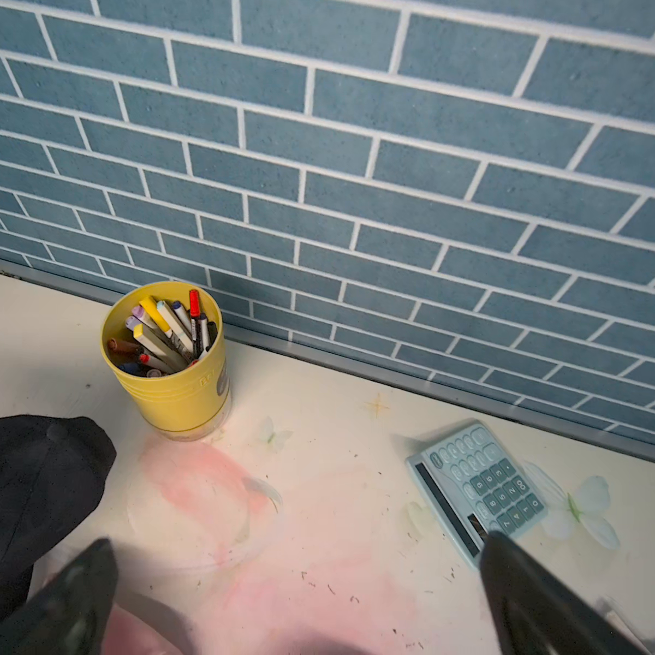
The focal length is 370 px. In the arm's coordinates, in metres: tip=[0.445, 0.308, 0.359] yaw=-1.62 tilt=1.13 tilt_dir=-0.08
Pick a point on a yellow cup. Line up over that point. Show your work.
Yellow cup: pixel (183, 403)
Spot straight below the gripper: (270, 625)
Offset right in the image ≈ -0.097 m
Offset up in the image ≈ 0.167 m
Image right, in the arm's axes = (cos(yaw), sin(yaw)) = (cos(-1.62), sin(-1.62)) = (-0.049, -0.999)
Image up, in the arm's axes = (-sin(yaw), cos(yaw)) = (0.999, -0.049)
Move = offset right × image right + offset up × image up = -0.097 × (-0.049, -0.999) + 0.167 × (0.999, -0.049) = (0.172, 0.089) m
New position = tip + move = (0.445, 0.308) + (0.172, 0.089) = (0.617, 0.397) m
Distance to move = √(0.172² + 0.089²) = 0.194 m
Lined up already (within 0.02 m)? 0.194 ≥ 0.02, so no
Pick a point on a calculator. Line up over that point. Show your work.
Calculator: pixel (475, 485)
Spot straight below the gripper: (270, 625)
Offset right in the image ≈ 0.238 m
Offset up in the image ≈ 0.127 m
Image right, in the arm's axes = (cos(yaw), sin(yaw)) = (cos(-1.62), sin(-1.62)) = (-0.049, -0.999)
Image up, in the arm's axes = (-sin(yaw), cos(yaw)) = (0.999, -0.049)
Move = offset right × image right + offset up × image up = 0.238 × (-0.049, -0.999) + 0.127 × (0.999, -0.049) = (0.115, -0.244) m
New position = tip + move = (0.445, 0.308) + (0.115, -0.244) = (0.560, 0.064) m
Distance to move = √(0.115² + (-0.244)²) = 0.270 m
Lined up already (within 0.02 m)? 0.270 ≥ 0.02, so no
